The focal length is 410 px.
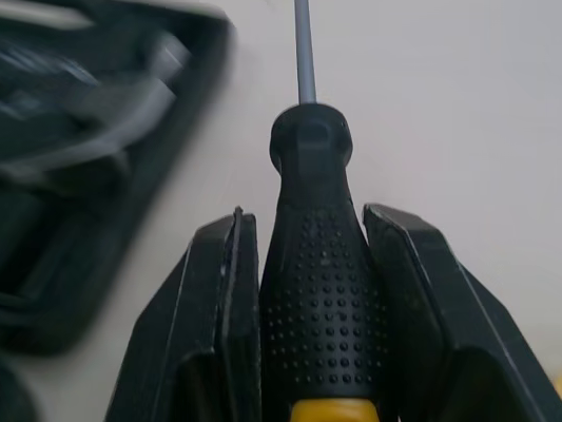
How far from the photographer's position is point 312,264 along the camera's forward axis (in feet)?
0.237

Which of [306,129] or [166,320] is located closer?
[166,320]

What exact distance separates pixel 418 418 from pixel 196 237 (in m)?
0.046

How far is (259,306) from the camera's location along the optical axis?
0.072 m

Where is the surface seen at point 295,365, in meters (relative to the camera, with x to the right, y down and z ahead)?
(0.002, 0.024, 0.063)

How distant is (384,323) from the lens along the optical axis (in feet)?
0.223

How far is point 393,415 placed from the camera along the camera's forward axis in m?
0.063

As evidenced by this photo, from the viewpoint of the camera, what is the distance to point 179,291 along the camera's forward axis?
0.201 ft

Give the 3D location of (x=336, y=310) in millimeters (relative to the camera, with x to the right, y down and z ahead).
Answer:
(9, 16, 67)

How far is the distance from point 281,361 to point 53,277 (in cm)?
10.6

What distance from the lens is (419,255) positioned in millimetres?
65

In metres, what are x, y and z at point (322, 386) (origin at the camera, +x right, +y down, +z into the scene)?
(0.006, 0.026, 0.061)

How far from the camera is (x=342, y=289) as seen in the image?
0.069 metres

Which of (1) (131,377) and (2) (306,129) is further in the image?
(2) (306,129)

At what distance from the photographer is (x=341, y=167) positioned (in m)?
0.094

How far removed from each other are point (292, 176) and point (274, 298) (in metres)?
0.030

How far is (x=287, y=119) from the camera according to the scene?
10.0 centimetres

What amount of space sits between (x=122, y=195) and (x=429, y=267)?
129 mm

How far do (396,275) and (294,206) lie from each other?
2.5 centimetres
